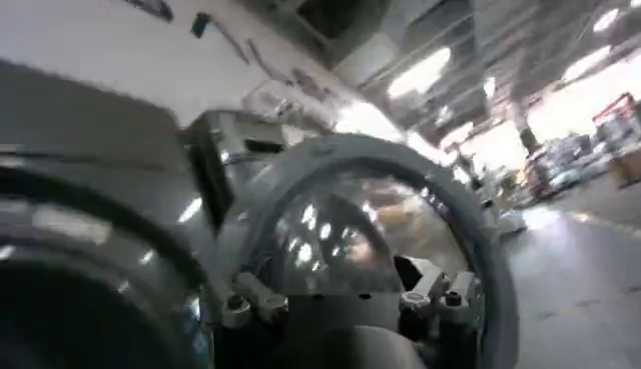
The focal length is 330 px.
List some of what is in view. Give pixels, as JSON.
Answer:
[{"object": "door", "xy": [380, 231]}]

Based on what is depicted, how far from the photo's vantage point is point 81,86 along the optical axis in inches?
20.15
